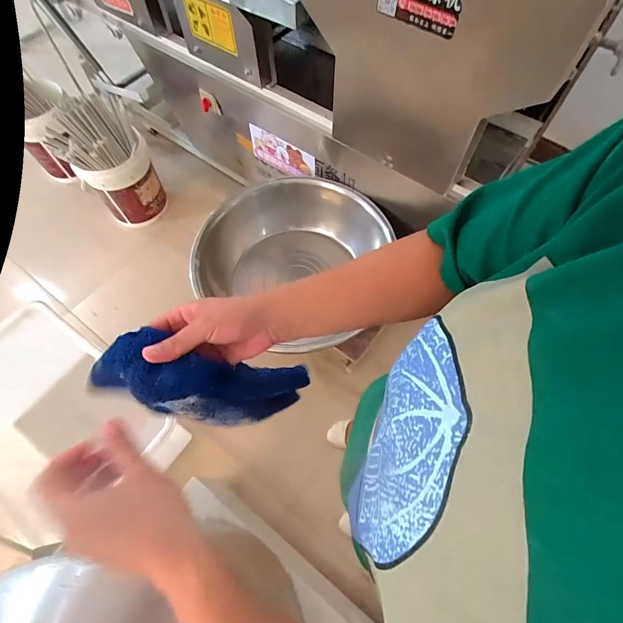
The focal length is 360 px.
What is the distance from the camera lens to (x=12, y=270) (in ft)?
5.023

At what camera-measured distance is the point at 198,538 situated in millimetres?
259

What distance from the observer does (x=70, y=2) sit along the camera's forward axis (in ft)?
4.616

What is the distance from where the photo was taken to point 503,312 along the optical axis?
20.2 cm

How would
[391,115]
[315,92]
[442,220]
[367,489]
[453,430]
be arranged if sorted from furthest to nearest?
[315,92] > [391,115] > [442,220] > [367,489] > [453,430]

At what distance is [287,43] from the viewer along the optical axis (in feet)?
4.395

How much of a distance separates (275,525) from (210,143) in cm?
152.6

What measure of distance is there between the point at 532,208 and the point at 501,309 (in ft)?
0.368

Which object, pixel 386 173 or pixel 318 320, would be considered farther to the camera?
pixel 386 173

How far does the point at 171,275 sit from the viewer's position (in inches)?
64.00

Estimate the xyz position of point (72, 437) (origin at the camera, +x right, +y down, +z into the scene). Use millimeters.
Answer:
(-838, 442, 1277)

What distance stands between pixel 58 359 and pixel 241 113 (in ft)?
3.744

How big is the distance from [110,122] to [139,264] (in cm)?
55.5

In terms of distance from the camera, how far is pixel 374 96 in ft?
3.187

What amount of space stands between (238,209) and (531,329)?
1009mm

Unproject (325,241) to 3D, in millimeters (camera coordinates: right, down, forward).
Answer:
(54, -268, 1390)

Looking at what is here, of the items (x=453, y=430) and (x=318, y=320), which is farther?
(x=318, y=320)

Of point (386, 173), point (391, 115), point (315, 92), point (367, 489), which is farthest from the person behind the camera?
point (315, 92)

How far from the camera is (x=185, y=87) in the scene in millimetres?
1456

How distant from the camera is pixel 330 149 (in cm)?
119.5

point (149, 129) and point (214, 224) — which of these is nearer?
point (214, 224)

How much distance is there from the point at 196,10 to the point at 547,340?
129.9 cm

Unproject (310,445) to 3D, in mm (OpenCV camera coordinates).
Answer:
(-3, 453, 1232)
